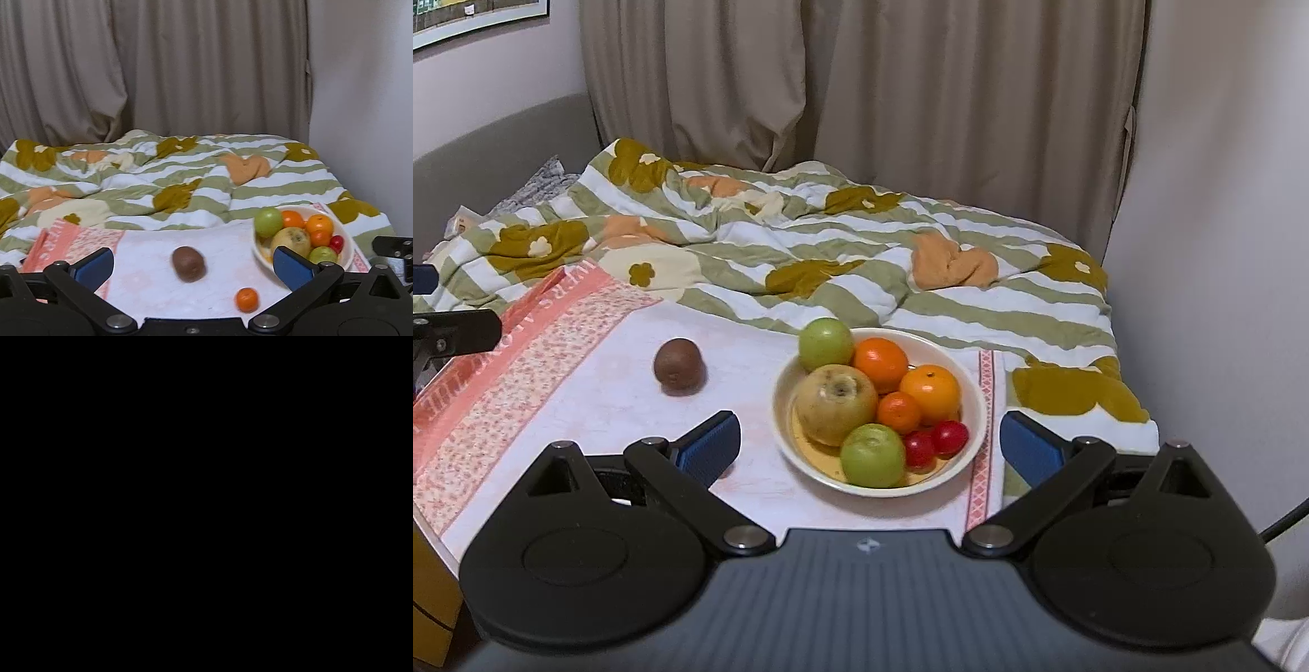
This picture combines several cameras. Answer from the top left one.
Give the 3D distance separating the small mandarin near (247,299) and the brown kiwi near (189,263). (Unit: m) 0.110 metres
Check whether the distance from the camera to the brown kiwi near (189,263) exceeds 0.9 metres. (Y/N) N
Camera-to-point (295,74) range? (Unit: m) 1.399 metres
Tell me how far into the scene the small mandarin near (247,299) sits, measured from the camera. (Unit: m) 0.319 metres
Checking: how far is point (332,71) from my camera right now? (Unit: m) 1.121 metres
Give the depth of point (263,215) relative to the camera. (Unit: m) 0.428 metres
